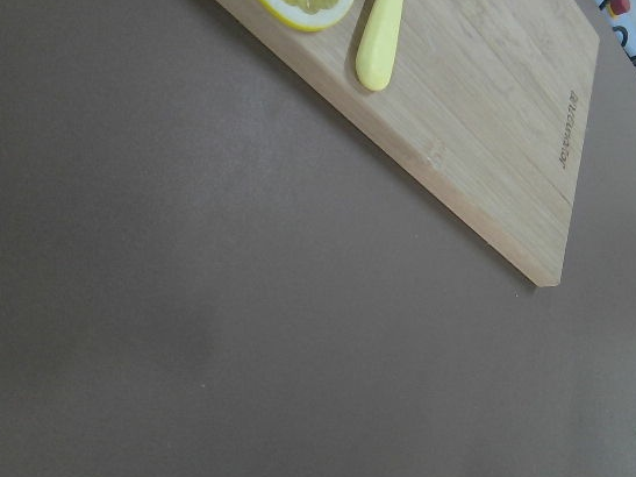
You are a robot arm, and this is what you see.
Could you estimate how far the surface at column 447, row 315 is from the camera, in cm? Reply in plain English.

31.1 centimetres or so.

what's the real distance the surface at column 447, row 315 to the surface at column 81, row 228
Measure in cm. Reply in plain English.

Roughly 20.2 centimetres.

Is the surface at column 270, row 284 nearer than 19 centimetres to the camera or not? Return a boolean.

False

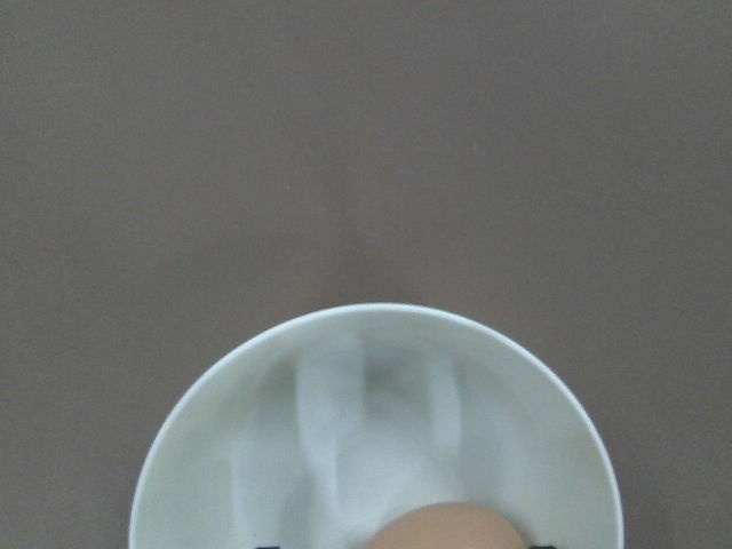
Could you estimate how far the surface at column 109, row 358 is from the camera, in cm? Reply in plain English.

17.1 centimetres or so.

what's the real distance the surface at column 109, row 358 to the surface at column 548, row 454
Measure in cm. Reply in plain English.

Roughly 13.8 centimetres.

Is the surface at column 589, row 507 nearer than 5.9 centimetres to the camera or not? Return a boolean.

False

